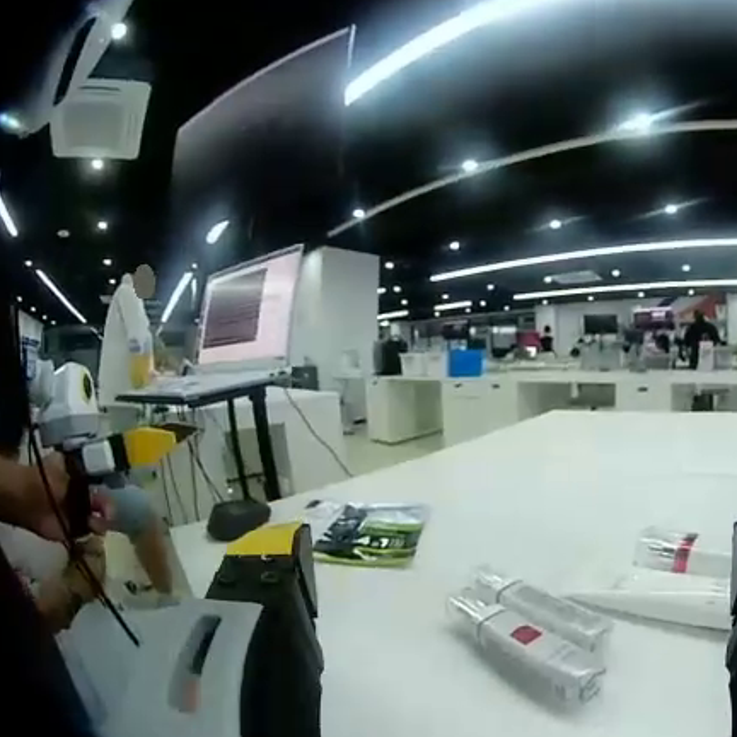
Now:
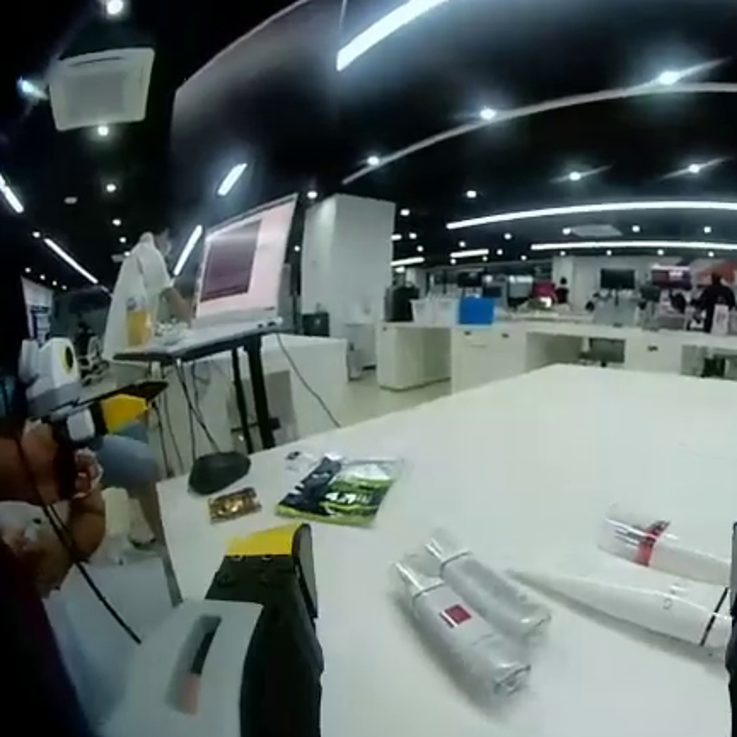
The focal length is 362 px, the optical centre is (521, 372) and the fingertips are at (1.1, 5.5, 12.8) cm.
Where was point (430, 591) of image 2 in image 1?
[491, 618]
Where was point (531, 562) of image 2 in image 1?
[573, 584]
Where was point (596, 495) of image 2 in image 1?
[619, 521]
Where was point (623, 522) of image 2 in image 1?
[659, 539]
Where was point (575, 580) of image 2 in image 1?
[620, 594]
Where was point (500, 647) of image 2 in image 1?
[576, 656]
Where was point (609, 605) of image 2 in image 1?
[658, 610]
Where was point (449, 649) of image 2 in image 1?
[524, 667]
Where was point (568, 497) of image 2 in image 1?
[595, 526]
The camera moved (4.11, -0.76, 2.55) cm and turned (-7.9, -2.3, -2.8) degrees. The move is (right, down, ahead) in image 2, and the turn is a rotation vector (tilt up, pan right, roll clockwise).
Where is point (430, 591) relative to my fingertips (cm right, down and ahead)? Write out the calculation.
Match in image 1: (491, 618)
Lens distortion: too large to triangulate
Depth ≈ 19.2 cm
Right of the camera ≈ -5.7 cm
Down from the camera ≈ 13.8 cm
Offset = (right, down, depth) − fingertips = (-5.7, 13.8, 19.2) − (1.1, 5.5, 12.8) = (-6.8, 8.3, 6.4) cm
If I closed now, would that point be between the fingertips? no
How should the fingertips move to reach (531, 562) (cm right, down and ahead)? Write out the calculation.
Match in image 1: (573, 584)
Lens distortion: too large to triangulate
Depth ≈ 26.4 cm
Right of the camera ≈ 0.8 cm
Down from the camera ≈ 15.4 cm
Offset = (right, down, depth) − fingertips = (0.8, 15.4, 26.4) − (1.1, 5.5, 12.8) = (-0.3, 9.9, 13.6) cm
If I closed now, would that point be between the fingertips? no
